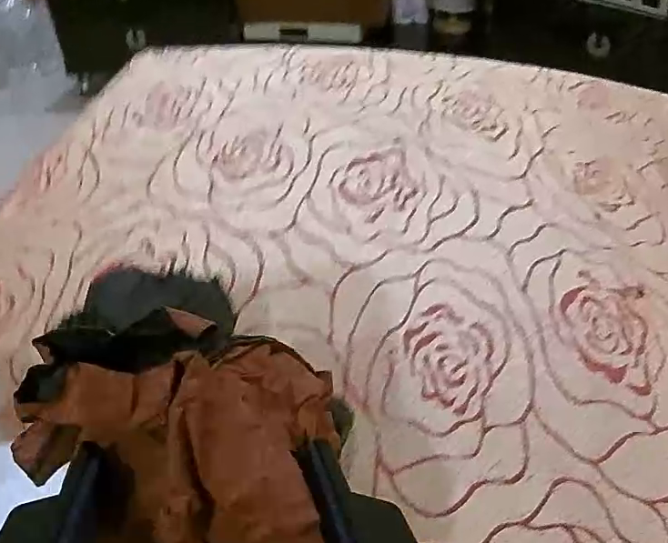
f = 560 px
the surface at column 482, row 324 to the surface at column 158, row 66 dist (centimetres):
43
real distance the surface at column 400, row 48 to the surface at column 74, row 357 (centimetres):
147
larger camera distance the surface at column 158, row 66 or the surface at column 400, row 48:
surface at column 400, row 48
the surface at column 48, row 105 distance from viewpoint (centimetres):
142
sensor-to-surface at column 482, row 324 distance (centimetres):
28
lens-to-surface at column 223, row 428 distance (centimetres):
10
